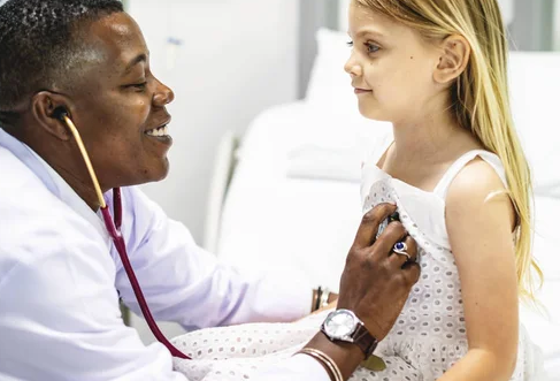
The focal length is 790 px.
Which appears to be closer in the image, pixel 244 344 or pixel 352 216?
pixel 244 344

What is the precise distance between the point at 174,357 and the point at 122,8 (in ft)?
2.00

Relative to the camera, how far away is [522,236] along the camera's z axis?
1380mm

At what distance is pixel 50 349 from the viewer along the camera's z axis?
106 centimetres

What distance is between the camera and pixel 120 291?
1.61 m

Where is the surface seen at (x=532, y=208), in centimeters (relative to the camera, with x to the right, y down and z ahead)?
(50, 4, 156)

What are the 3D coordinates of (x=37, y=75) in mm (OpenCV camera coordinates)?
(-373, -177, 1211)

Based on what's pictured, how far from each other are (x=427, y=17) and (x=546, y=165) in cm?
111

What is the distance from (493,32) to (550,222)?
2.84 ft

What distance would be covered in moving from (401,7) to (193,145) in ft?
5.61

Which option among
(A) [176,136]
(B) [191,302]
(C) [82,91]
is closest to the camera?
(C) [82,91]

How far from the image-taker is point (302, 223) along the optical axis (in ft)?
6.90

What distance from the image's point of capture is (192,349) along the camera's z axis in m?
1.41

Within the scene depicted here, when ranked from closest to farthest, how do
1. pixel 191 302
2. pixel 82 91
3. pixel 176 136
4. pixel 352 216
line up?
1. pixel 82 91
2. pixel 191 302
3. pixel 352 216
4. pixel 176 136

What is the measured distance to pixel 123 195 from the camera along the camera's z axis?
1.56 meters

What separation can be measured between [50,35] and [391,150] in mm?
655

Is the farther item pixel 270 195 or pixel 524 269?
pixel 270 195

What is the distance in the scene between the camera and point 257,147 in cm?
252

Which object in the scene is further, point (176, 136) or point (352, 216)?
point (176, 136)

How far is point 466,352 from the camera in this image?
1.28 meters

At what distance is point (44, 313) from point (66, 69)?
39 centimetres

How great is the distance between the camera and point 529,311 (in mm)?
1751

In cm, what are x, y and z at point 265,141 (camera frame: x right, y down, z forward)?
(-5, -16, 252)
